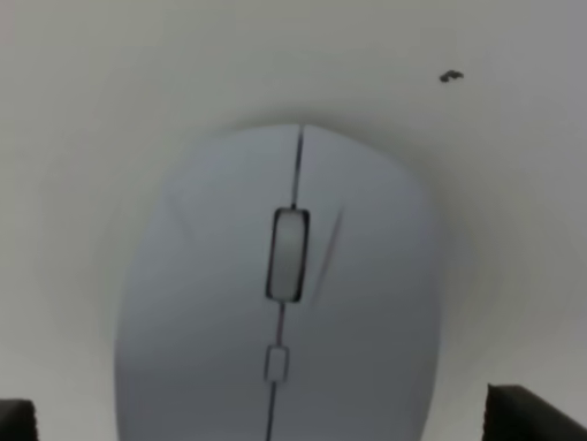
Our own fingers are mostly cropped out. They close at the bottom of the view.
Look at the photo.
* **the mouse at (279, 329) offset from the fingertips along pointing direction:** 0.01 m.
